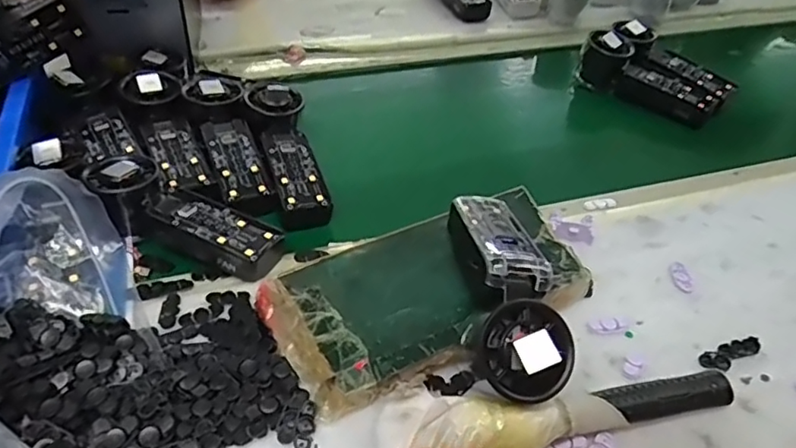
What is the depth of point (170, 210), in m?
0.433
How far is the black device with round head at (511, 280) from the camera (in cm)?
38.6
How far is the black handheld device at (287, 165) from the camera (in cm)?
51.9
